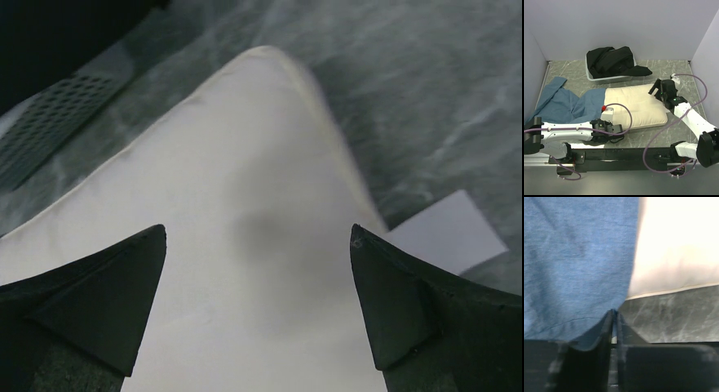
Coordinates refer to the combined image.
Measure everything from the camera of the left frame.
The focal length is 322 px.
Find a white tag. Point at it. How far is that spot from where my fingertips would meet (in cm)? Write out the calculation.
Where the fingertips would meet: pixel (256, 234), depth: about 14.9 cm
White tag: pixel (444, 233), depth: about 23.2 cm
Forward = object depth - fingertip depth = 23.2 - 14.9 = 8.3 cm
Right of the fingertips: about 13.5 cm
Down from the fingertips: about 1.0 cm
Total distance = sqrt(forward^2 + right^2 + down^2) = sqrt(8.3^2 + 13.5^2 + 1.0^2) = 15.9 cm
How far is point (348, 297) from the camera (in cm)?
18.7
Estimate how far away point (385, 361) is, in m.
0.104
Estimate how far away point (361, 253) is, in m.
0.130
